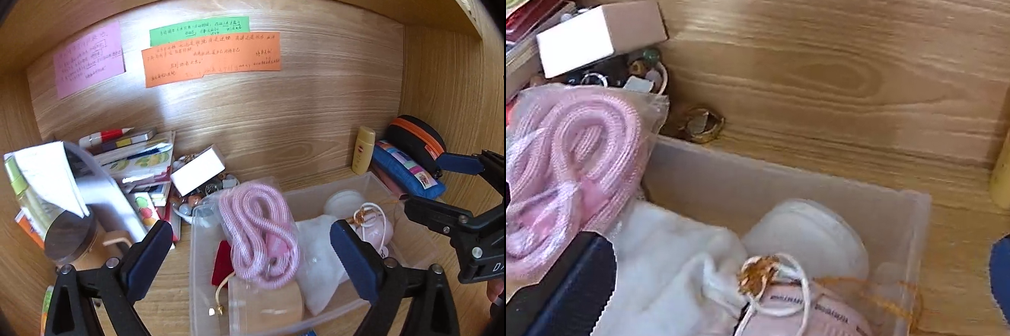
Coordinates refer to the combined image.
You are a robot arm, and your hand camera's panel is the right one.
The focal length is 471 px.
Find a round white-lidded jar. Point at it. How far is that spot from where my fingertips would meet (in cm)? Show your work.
Where the fingertips would meet: pixel (803, 239), depth ≈ 12.9 cm
Round white-lidded jar: pixel (807, 236), depth ≈ 22.1 cm
Ahead = object depth - fingertip depth = 22.1 - 12.9 = 9.2 cm
Right of the fingertips ≈ 0.3 cm
Down from the fingertips ≈ 2.4 cm
Total distance = √(ahead² + right² + down²) = √(9.2² + 0.3² + 2.4²) = 9.5 cm
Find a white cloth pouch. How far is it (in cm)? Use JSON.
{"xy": [671, 304], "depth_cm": 18.4}
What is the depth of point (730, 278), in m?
0.201
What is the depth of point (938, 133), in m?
0.358
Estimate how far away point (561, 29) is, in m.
0.297
